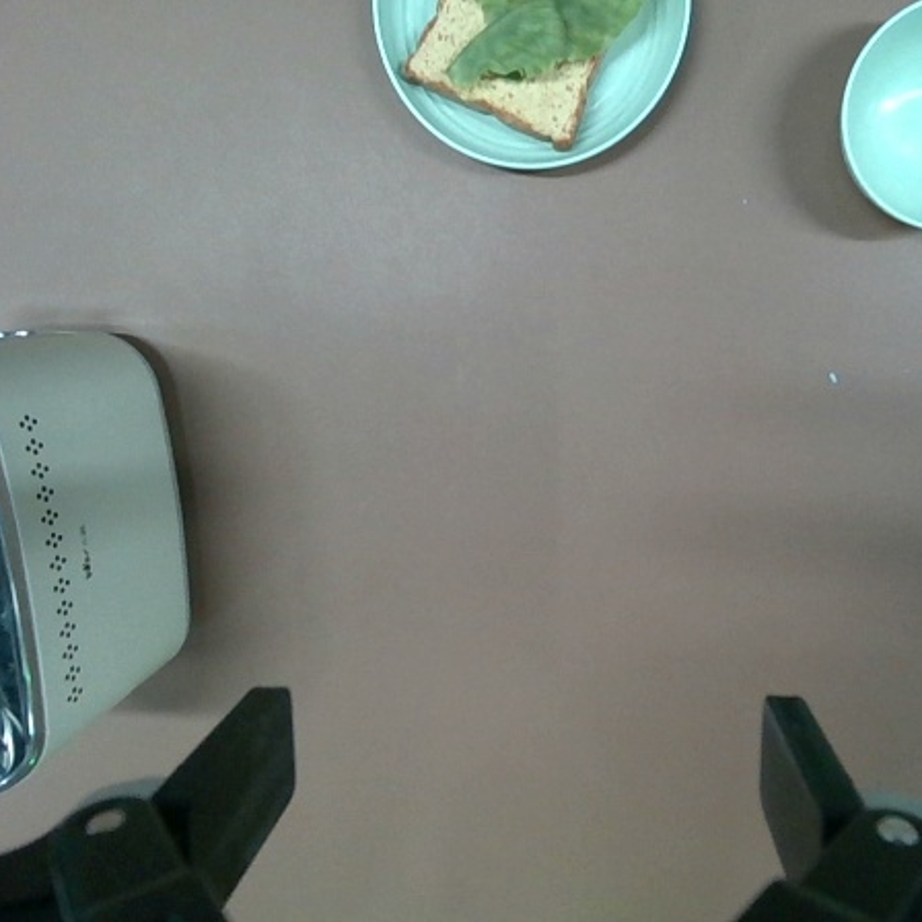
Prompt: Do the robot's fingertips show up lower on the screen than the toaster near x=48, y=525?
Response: Yes.

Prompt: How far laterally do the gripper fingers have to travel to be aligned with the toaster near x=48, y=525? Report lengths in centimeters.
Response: Left 28.3 centimeters.

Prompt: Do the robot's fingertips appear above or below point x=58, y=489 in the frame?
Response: Below.

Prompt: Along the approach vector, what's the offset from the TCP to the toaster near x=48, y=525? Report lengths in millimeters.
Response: About 272 millimeters.

